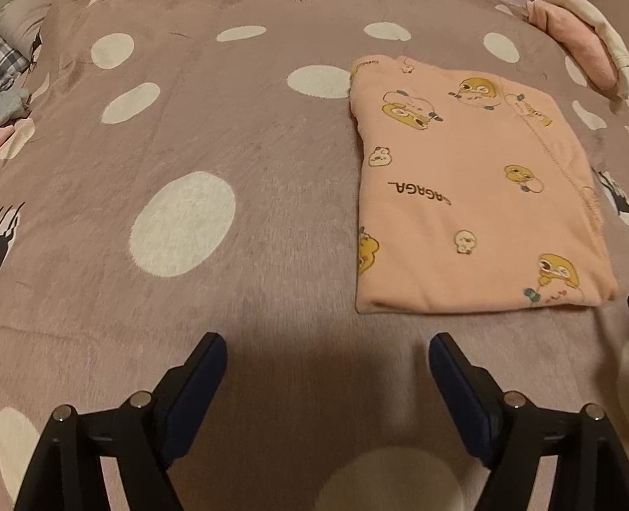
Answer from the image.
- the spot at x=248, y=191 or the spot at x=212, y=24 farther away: spot at x=212, y=24
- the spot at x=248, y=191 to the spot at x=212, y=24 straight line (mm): 347
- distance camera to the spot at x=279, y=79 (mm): 247
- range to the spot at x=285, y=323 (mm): 130
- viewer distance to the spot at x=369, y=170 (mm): 153
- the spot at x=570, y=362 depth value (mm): 115
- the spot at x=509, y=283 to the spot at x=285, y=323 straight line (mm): 109
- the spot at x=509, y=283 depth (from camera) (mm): 127
